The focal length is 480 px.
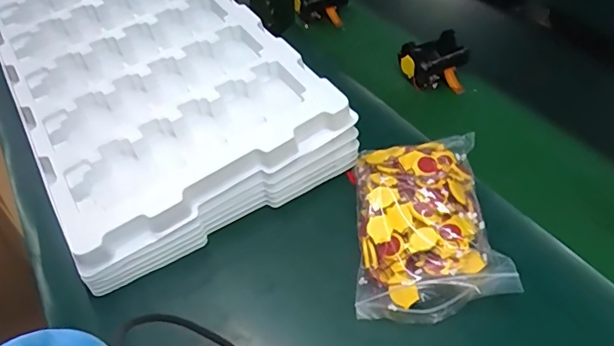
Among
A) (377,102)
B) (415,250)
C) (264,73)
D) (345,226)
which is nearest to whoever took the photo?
(415,250)

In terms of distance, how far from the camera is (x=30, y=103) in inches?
18.29

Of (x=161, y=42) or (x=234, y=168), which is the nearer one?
(x=234, y=168)

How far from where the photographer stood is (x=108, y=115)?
448 mm

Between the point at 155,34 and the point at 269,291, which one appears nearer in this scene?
the point at 269,291

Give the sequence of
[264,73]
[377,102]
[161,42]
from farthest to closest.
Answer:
[377,102]
[161,42]
[264,73]

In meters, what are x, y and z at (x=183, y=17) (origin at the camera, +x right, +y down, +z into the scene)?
(-0.131, -0.165, 0.507)

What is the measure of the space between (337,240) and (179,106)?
7.18 inches

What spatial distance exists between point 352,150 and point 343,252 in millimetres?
101

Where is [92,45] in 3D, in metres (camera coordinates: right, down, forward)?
(-0.225, -0.134, 0.500)

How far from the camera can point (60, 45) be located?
20.52 inches

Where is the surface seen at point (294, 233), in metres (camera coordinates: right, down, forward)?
(-0.010, 0.049, 0.386)

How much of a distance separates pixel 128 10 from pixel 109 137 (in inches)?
7.49

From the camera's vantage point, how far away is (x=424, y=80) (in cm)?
52.2

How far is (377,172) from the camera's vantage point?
40.4 cm

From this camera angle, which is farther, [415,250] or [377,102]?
[377,102]

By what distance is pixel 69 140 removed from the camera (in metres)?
0.429

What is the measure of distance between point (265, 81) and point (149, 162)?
0.129 m

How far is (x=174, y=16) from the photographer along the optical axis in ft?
1.673

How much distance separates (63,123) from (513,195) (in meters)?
0.409

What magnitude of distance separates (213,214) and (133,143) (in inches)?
3.72

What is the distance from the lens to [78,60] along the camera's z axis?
0.495 metres

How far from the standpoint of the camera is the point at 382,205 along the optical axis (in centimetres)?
37.4
